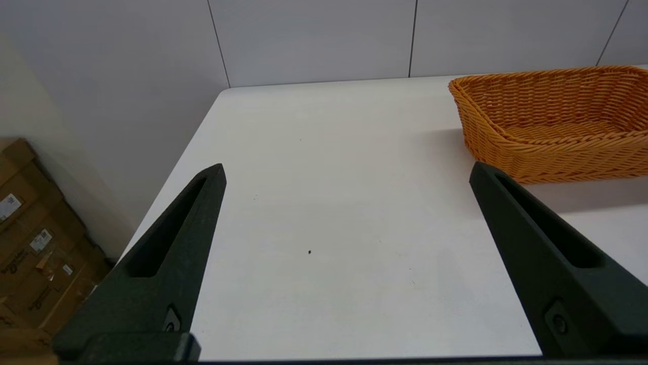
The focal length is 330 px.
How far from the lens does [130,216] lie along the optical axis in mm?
925

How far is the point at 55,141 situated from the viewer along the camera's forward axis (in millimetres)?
760

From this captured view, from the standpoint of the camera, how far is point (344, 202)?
1.381 feet

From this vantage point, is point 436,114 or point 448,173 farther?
point 436,114

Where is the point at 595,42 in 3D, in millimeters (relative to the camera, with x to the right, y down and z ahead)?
(549, -299, 668)

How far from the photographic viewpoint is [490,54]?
2.223 feet

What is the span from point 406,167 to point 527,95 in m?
0.237

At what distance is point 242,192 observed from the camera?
0.442 metres

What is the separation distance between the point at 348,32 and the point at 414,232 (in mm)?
442

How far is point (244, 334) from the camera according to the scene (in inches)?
11.65

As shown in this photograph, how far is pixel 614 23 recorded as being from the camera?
2.115ft

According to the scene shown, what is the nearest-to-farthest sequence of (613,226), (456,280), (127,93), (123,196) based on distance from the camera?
(456,280), (613,226), (127,93), (123,196)

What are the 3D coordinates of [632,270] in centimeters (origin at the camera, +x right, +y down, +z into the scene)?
(31.0, 8.6, 33.1)

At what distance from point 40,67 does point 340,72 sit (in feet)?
1.954

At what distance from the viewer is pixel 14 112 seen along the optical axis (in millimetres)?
713

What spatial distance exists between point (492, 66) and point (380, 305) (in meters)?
0.612

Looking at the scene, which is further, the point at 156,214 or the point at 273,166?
the point at 273,166

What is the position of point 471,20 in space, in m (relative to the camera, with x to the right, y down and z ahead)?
(0.277, -0.324, 0.631)

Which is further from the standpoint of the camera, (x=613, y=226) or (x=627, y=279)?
(x=613, y=226)

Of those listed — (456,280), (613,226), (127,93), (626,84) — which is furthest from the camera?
(127,93)

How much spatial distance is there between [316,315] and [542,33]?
706 mm

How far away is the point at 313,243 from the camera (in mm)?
373

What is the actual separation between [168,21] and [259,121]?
0.845ft
